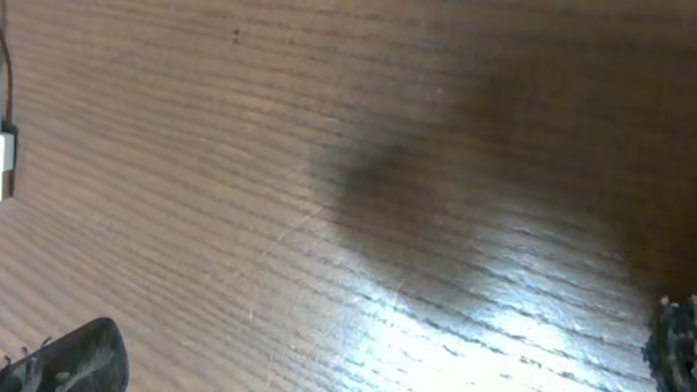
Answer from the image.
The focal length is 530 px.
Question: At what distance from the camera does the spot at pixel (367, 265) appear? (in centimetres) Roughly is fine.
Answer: 13 cm

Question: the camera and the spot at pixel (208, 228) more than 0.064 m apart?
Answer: yes

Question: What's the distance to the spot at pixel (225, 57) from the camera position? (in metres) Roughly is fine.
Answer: 0.15 m

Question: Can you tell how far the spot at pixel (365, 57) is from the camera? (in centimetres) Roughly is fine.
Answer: 12 cm

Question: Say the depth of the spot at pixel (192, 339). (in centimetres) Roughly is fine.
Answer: 17 cm

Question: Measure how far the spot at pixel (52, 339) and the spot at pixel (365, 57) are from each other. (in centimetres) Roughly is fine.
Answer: 17 cm

